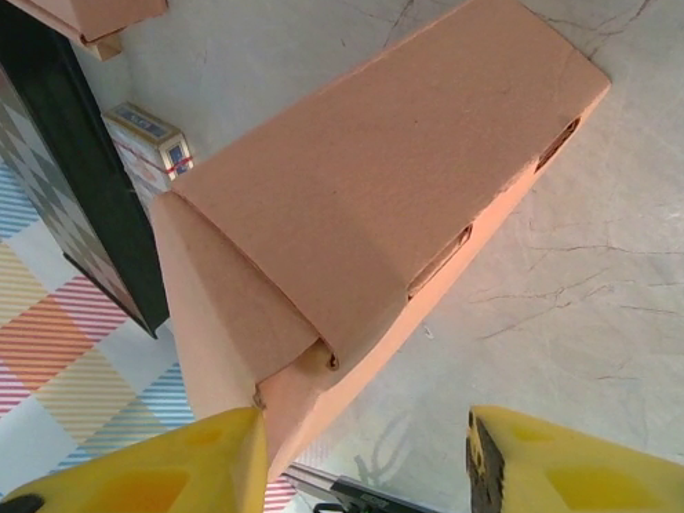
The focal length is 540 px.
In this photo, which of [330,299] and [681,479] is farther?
[330,299]

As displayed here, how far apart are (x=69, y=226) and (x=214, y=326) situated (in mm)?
469

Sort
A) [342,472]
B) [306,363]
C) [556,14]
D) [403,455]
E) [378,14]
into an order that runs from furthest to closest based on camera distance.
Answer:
[342,472] > [403,455] > [378,14] > [556,14] > [306,363]

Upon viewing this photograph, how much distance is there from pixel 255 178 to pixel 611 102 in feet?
0.31

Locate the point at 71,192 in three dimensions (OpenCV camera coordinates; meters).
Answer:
(-0.204, -0.049, 0.411)

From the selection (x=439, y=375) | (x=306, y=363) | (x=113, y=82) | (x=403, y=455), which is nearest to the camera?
(x=306, y=363)

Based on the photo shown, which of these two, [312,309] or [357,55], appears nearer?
[312,309]

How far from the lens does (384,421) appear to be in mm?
386

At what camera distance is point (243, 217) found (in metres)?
0.10

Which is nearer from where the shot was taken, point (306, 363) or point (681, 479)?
point (681, 479)

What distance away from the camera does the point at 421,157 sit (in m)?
0.11

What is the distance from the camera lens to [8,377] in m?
0.67

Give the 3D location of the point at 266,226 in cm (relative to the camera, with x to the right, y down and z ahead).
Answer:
(-1.3, -0.5, 9.6)

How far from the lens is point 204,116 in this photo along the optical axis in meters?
0.28

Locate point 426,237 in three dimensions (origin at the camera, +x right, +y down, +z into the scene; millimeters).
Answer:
(16, -3, 99)

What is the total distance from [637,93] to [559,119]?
0.03 m

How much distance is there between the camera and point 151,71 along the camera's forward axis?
29.4 cm

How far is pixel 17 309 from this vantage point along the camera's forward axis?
27.21 inches

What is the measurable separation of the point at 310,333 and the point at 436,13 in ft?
0.35

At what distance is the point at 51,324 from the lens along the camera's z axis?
2.309ft

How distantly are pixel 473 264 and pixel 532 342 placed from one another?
41 mm

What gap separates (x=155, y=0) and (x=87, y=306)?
22.80 inches

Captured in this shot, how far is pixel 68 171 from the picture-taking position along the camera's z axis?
1.297ft
